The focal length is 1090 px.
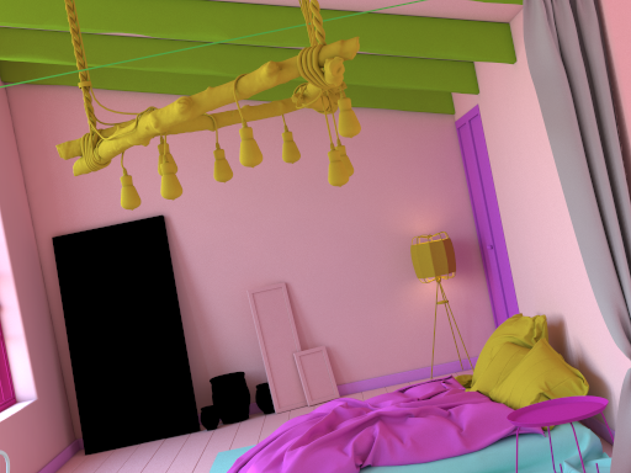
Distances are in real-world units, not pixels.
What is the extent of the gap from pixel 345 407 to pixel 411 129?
432 centimetres

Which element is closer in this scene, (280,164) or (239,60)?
(239,60)

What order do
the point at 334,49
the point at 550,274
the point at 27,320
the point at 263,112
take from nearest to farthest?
the point at 334,49
the point at 263,112
the point at 550,274
the point at 27,320

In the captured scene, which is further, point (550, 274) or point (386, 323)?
point (386, 323)

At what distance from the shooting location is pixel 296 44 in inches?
303

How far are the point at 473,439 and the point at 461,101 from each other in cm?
459

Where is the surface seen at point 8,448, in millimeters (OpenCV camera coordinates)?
(-2535, 1756, 9241)

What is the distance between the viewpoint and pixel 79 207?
1141 cm

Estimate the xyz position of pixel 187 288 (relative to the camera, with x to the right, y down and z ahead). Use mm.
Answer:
(-1312, 540, 11412)

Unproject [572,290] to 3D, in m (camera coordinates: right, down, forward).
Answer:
(1.75, 0.37, 7.36)

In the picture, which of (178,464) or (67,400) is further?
(67,400)

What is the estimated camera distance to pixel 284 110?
5907 millimetres

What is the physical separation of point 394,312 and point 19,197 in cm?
397

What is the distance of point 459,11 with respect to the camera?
24.4ft

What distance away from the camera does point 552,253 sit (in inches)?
306

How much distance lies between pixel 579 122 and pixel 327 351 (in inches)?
249

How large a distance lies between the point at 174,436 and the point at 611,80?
6849 mm

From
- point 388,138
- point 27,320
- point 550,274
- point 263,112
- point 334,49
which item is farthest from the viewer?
point 388,138

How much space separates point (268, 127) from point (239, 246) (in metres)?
1.28

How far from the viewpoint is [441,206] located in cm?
1140

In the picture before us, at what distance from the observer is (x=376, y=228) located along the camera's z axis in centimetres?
1140

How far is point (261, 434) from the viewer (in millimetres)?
10132

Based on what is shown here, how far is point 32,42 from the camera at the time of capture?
953cm
